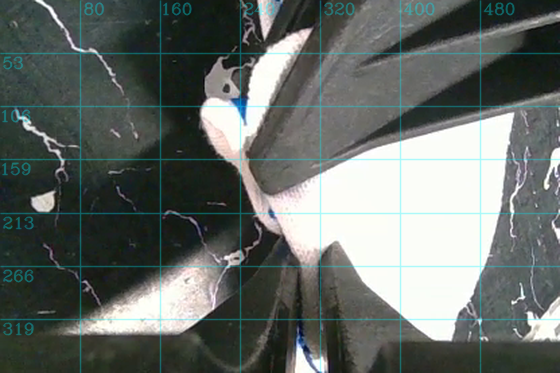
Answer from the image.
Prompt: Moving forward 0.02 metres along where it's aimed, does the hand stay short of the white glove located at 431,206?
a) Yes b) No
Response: a)

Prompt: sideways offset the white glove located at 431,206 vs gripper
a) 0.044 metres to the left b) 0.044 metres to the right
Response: b)

